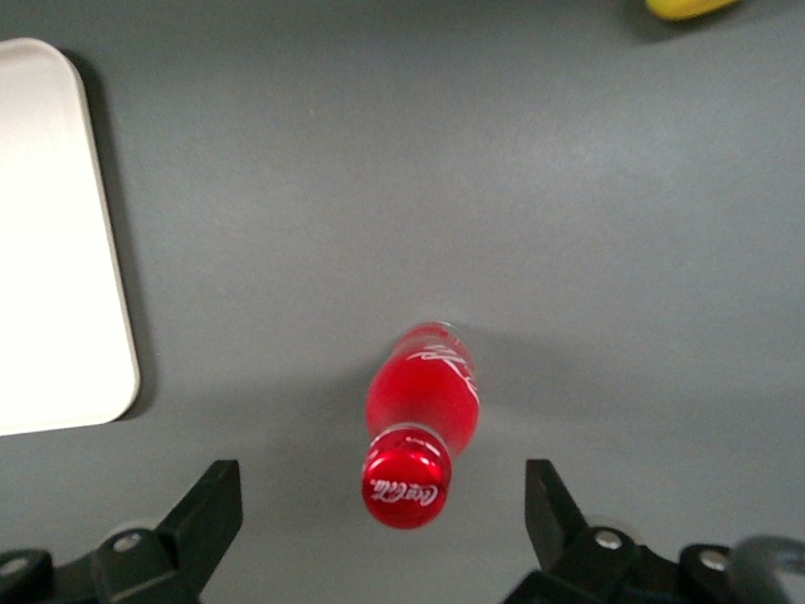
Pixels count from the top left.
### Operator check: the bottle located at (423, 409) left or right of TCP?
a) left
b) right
b

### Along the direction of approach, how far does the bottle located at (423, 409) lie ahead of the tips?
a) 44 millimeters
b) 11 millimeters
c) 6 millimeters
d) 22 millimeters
d

